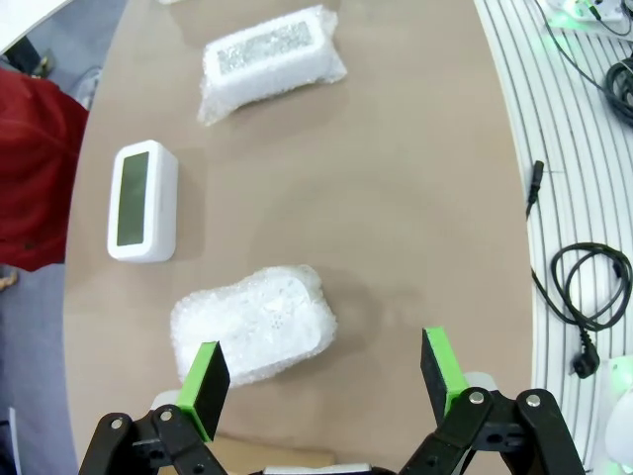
Seen from the camera, the point at (517,241) lies at a depth of 33.0 cm.
From the viewpoint of this photo, the point at (478,67) is 36.6 cm away.
The camera depth at the point at (576,408) is 39.3 cm.
In this image, the depth of the point at (395,140) is roughly 37.1 cm.
The range from the camera to the point at (66,403) is 144.1 cm.
The point at (539,253) sits 44.4 cm from the camera.
The z-distance from the camera to the point at (437,103) is 36.9 cm.
